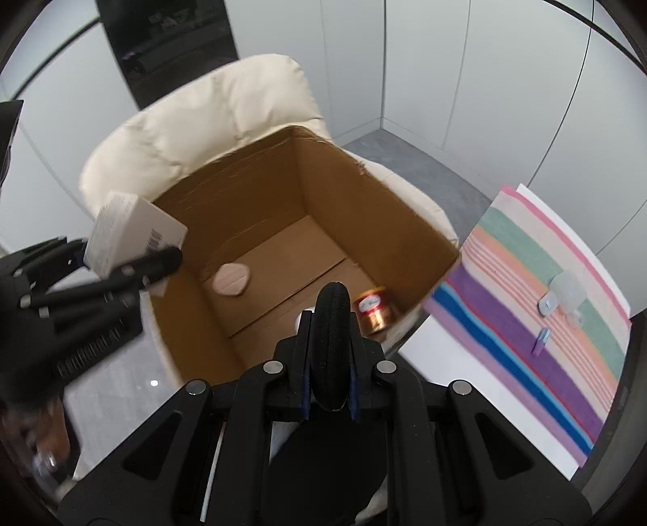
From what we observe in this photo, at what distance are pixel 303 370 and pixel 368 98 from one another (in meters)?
1.382

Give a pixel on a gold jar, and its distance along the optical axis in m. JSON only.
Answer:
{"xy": [374, 312], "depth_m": 0.355}

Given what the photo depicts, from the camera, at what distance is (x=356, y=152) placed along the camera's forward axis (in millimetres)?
1239

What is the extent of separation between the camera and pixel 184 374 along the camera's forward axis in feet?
0.573

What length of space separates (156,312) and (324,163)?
0.279 m

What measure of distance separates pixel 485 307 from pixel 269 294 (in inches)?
14.71

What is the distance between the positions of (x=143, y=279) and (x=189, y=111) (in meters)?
0.428

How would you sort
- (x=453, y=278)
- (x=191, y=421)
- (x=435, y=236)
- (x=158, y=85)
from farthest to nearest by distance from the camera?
(x=158, y=85) → (x=453, y=278) → (x=435, y=236) → (x=191, y=421)

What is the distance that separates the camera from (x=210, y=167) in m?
0.303

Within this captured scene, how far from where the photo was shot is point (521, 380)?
274mm

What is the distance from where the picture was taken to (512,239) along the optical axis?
1.324 feet

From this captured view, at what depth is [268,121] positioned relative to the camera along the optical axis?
1.452ft

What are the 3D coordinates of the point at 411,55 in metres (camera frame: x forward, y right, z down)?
(0.831, 0.404, -0.937)

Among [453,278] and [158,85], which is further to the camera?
[158,85]

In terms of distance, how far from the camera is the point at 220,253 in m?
0.441

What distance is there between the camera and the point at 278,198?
43.2 cm

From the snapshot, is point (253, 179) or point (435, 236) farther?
point (253, 179)

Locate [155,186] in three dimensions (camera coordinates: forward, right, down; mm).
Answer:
(373, -315, -129)
